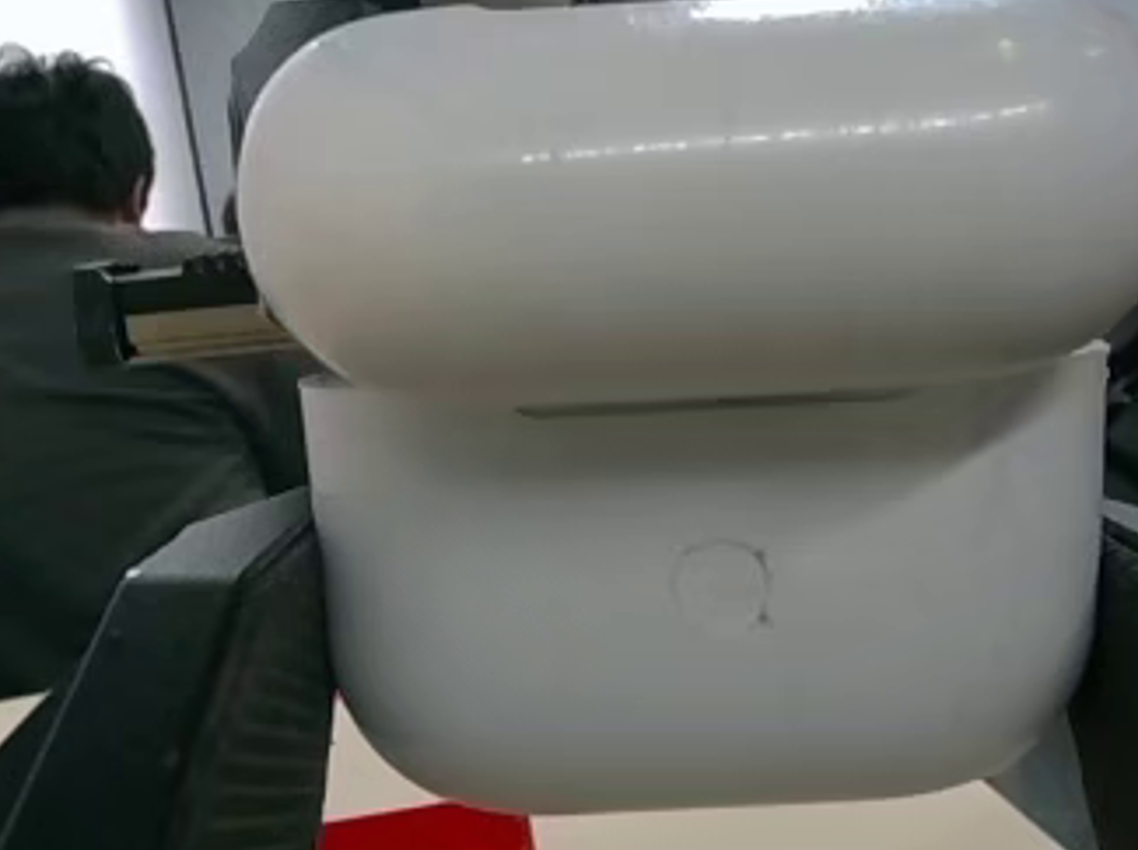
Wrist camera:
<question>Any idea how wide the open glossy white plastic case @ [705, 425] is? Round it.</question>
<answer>My estimate is 5 centimeters.</answer>
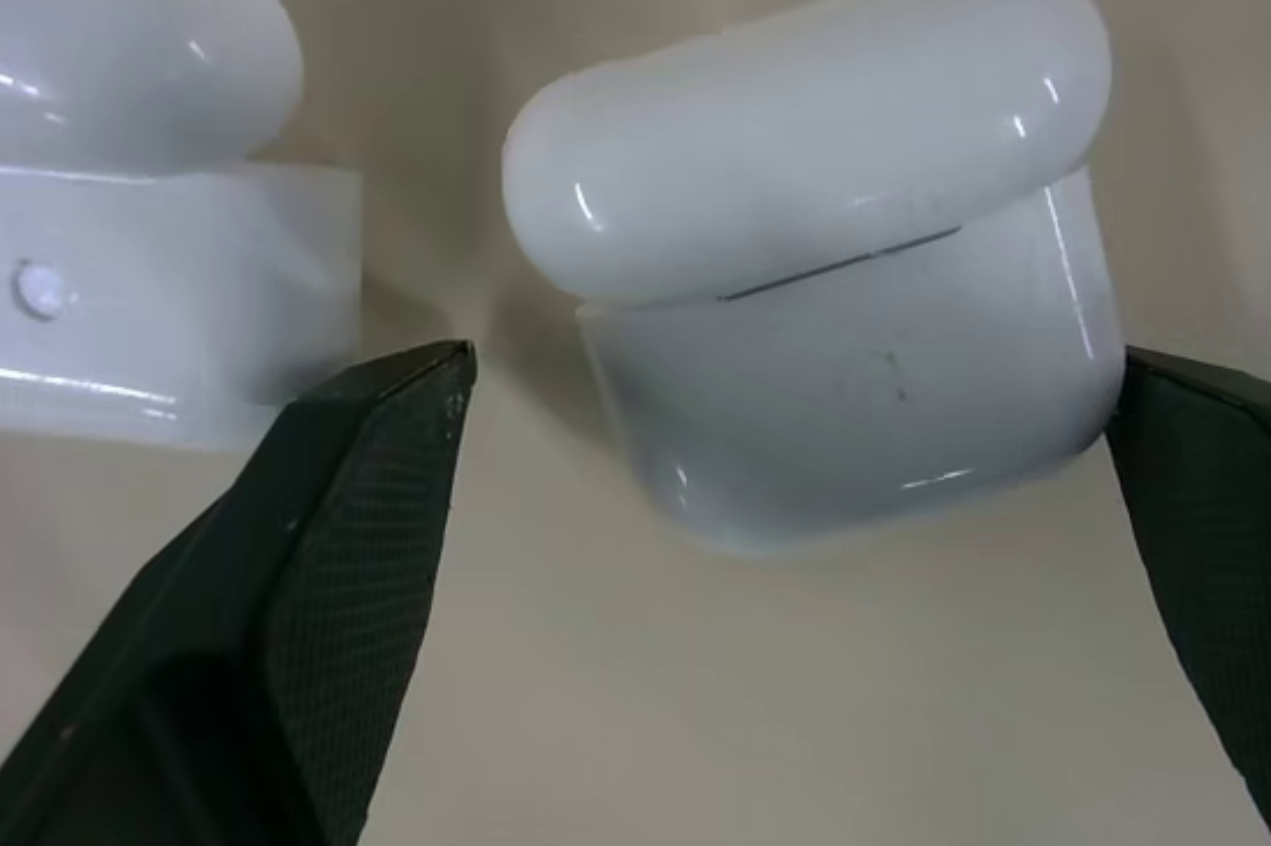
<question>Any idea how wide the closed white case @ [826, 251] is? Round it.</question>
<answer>My estimate is 5 centimeters.</answer>
